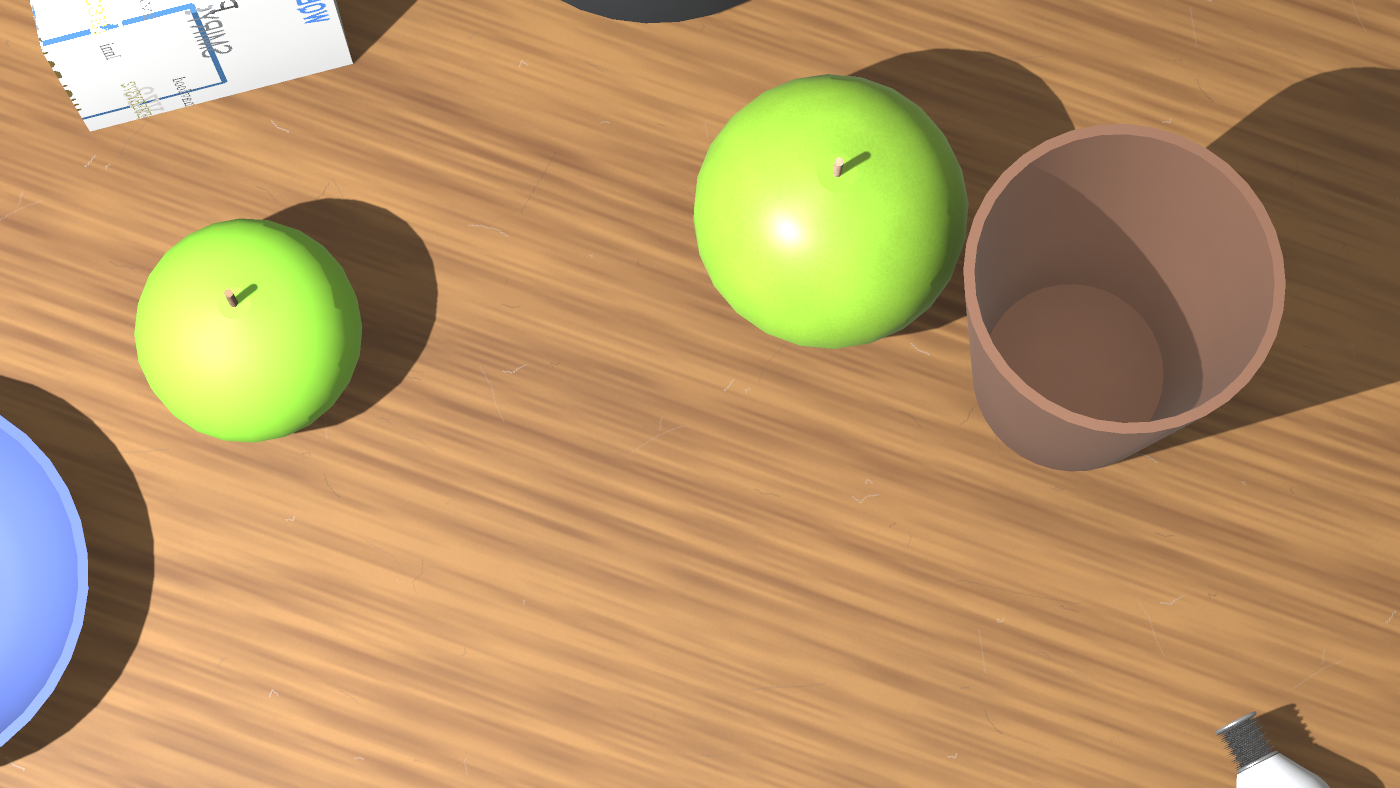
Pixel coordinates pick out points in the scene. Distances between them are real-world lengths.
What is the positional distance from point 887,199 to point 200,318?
0.20m

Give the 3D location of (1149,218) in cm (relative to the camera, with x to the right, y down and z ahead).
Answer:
(13.0, -5.1, 84.2)

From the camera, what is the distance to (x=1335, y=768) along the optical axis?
866 mm

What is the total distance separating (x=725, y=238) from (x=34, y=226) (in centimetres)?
22.2

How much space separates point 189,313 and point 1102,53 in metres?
0.30

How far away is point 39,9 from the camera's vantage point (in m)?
0.84

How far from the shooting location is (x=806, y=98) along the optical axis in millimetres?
843

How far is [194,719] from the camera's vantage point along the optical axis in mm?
866

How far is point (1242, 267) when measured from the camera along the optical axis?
2.667 ft

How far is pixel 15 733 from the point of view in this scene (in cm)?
83.3

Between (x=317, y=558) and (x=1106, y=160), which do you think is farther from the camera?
(x=317, y=558)

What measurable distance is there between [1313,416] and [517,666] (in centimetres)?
25.5

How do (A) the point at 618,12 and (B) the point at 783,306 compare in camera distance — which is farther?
(A) the point at 618,12

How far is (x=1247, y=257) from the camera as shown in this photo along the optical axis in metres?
0.81

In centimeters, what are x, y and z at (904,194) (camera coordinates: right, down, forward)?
(5.9, -5.7, 83.3)

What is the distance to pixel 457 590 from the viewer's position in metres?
0.88
